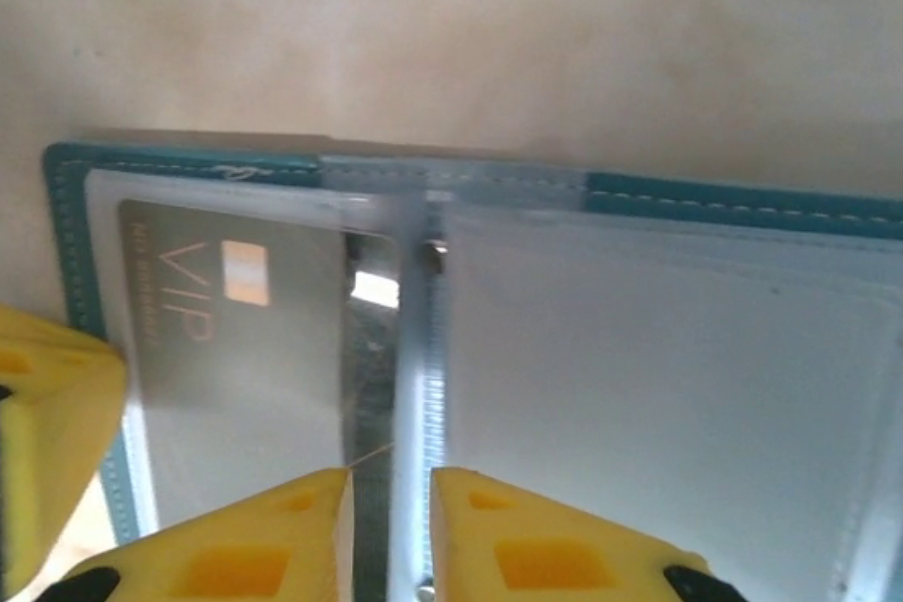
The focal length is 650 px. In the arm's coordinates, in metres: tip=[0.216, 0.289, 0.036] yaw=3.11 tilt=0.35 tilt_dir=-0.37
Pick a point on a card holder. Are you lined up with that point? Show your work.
Card holder: at (677, 387)
Where the gripper would land: (435, 412)
Gap right in the image ≈ 0.040 m
Gap up in the image ≈ 0.009 m
Image right, in the arm's axes = (cos(yaw), sin(yaw)) = (cos(3.11), sin(3.11)) = (-1.000, 0.032)
Image up, in the arm's axes = (-sin(yaw), cos(yaw)) = (-0.032, -1.000)
Move = gap right × image right + gap up × image up = 0.040 × (-1.000, 0.032) + 0.009 × (-0.032, -1.000) = (-0.040, -0.008) m
New position = tip + move = (0.216, 0.289) + (-0.040, -0.008) = (0.176, 0.281) m
Distance to move = √((-0.040)² + (-0.008)²) = 0.041 m
Lined up (within 0.02 m)? 0.041 ≥ 0.02, so no
